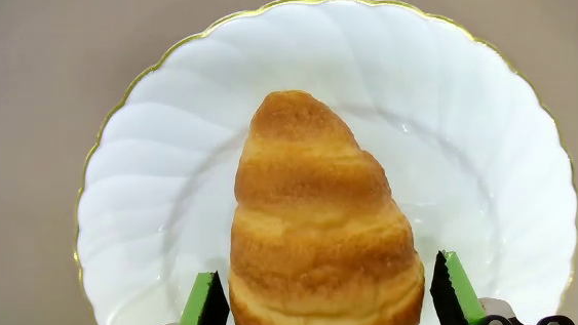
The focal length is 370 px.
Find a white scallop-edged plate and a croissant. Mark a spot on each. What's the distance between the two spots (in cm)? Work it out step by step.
White scallop-edged plate: pixel (492, 132), depth ≈ 12.8 cm
Croissant: pixel (321, 245), depth ≈ 10.7 cm
Gap in the image plane ≈ 7.6 cm
Depth gap = 12.8 - 10.7 = 2.1 cm
Total distance = sqrt(gap in the image plane^2 + depth gap^2) = sqrt(7.6^2 + 2.1^2) = 7.9 cm
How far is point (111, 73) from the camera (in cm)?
13.7
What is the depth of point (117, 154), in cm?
13.2
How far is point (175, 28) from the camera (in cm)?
13.3
